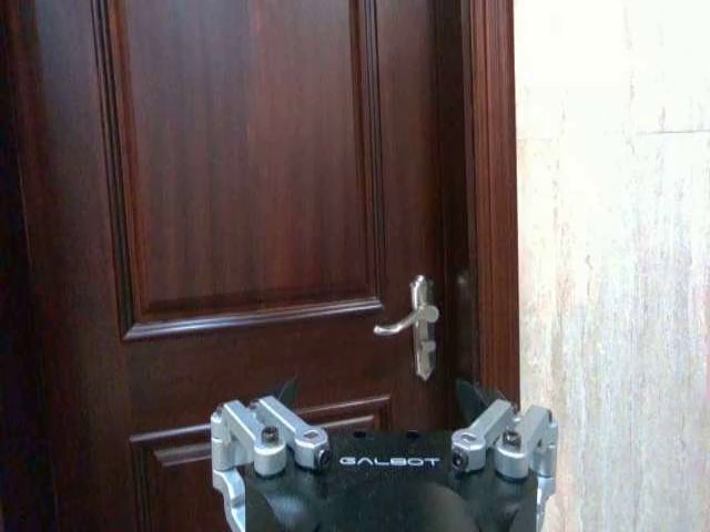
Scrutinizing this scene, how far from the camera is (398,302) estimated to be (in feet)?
2.169

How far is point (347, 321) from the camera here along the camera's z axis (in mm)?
643

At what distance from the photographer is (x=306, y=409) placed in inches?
24.95

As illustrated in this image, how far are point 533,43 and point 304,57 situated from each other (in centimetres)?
37.7

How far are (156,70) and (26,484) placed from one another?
49.7 cm

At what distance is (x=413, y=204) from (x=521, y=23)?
27.7 centimetres

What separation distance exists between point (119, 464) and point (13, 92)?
0.454 m

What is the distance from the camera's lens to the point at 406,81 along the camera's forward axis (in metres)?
0.646

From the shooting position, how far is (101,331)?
57.0 cm

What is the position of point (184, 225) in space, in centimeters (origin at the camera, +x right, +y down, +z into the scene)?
(-29.2, -5.3, 59.2)

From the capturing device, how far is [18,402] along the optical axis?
506mm

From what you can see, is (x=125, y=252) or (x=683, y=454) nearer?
(x=125, y=252)

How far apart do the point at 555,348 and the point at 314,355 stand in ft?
1.354

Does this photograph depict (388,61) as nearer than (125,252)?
No

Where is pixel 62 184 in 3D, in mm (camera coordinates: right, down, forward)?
(-462, -97, 552)

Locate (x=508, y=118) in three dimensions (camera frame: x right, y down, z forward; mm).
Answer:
(228, -175, 559)

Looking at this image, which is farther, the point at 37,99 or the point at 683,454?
the point at 683,454

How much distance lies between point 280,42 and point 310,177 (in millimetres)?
176

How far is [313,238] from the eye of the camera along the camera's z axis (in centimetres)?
63.1

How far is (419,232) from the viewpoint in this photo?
0.663 m

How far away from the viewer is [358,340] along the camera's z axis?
64.7cm
